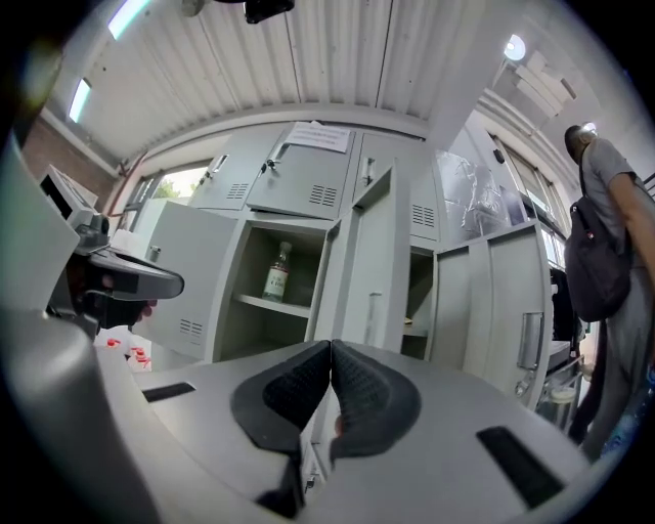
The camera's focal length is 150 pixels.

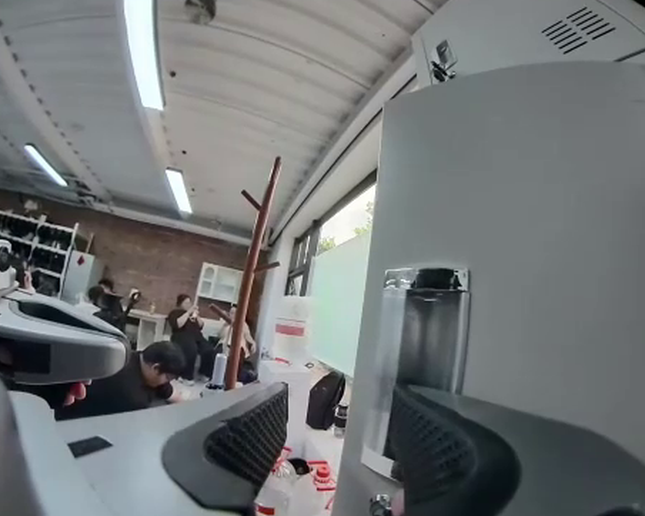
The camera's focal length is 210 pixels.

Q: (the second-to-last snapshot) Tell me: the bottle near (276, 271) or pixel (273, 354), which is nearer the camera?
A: pixel (273, 354)
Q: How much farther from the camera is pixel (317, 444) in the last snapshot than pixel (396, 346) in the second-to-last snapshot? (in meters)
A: 1.144
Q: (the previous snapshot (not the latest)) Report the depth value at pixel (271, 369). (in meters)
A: 0.064
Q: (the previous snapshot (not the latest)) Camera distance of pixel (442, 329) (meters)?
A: 0.303
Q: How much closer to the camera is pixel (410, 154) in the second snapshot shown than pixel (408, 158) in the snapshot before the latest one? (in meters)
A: 0.331
